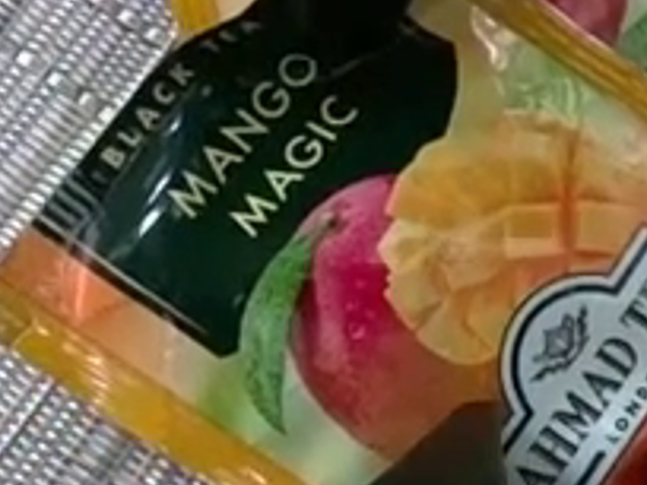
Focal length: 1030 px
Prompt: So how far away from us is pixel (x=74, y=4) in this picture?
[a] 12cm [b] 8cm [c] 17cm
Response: a

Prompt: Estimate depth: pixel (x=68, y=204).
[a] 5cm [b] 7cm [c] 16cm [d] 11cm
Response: d

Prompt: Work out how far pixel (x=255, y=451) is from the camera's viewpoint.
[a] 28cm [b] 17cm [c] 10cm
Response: c

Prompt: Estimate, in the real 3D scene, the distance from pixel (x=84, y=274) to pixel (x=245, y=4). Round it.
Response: 3cm

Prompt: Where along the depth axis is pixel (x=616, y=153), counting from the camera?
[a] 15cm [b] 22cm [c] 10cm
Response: c

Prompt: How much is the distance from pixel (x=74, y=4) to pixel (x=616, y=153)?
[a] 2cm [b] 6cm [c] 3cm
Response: b

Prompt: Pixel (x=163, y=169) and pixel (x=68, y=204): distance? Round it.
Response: 1cm

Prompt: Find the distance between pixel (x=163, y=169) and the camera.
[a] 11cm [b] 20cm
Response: a

